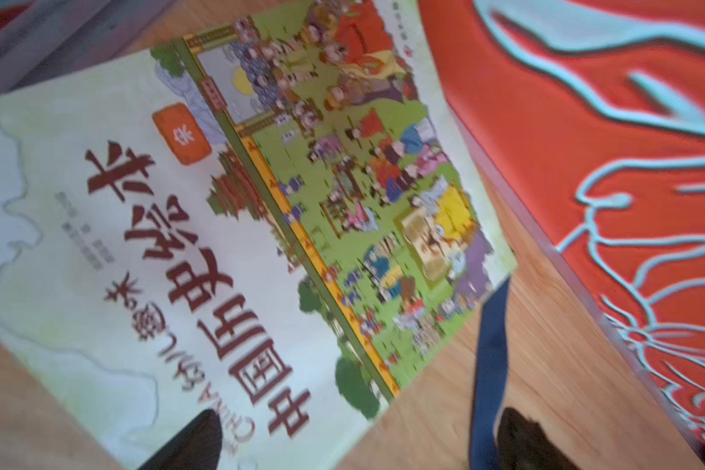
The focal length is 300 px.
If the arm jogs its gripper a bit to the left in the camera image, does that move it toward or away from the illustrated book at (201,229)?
toward
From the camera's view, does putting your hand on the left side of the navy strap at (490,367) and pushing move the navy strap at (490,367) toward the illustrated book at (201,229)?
no
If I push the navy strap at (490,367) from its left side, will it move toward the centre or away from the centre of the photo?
away from the centre
